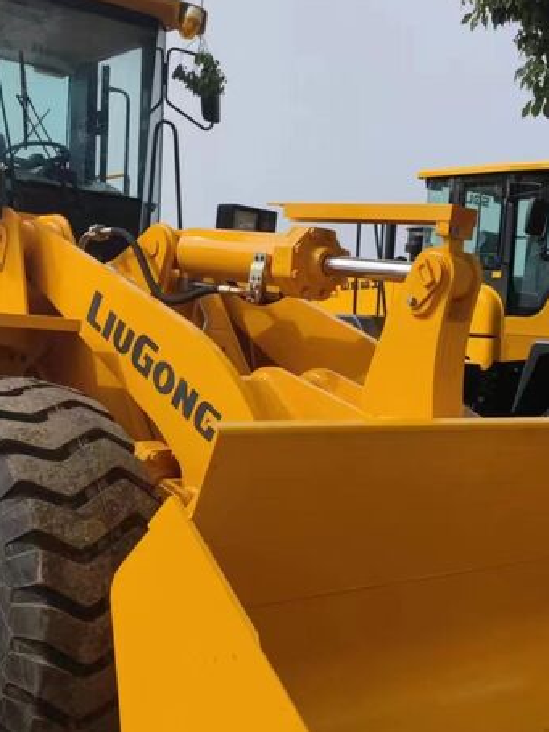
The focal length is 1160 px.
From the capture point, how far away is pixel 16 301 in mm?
4216

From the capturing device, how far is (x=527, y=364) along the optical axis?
22.9 feet

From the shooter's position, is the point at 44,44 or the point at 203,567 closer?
the point at 203,567

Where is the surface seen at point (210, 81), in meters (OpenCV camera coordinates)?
(-0.30, -1.33, 5.39)

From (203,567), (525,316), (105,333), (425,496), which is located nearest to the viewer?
(203,567)

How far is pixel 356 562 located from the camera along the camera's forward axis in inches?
122

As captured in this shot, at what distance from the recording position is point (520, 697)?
3354mm

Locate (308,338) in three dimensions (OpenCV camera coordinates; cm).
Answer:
(14, -11, 472)

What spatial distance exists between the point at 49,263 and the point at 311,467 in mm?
1737

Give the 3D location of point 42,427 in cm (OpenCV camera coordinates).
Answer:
(-66, 17, 330)

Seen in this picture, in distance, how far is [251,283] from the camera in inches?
156

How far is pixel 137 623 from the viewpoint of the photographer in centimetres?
259

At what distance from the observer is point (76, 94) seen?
16.6ft

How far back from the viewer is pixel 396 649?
322cm

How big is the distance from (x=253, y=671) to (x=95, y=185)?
317 cm

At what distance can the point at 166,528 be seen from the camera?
2.61 metres

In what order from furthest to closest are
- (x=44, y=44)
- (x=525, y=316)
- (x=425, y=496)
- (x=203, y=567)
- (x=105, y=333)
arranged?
1. (x=525, y=316)
2. (x=44, y=44)
3. (x=105, y=333)
4. (x=425, y=496)
5. (x=203, y=567)

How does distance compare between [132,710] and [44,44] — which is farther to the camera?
[44,44]

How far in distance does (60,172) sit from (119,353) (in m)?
1.49

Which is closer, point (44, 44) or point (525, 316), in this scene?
point (44, 44)

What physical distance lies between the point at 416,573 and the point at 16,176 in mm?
2542

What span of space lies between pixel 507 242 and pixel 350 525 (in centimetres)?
601

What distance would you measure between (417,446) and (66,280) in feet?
5.25
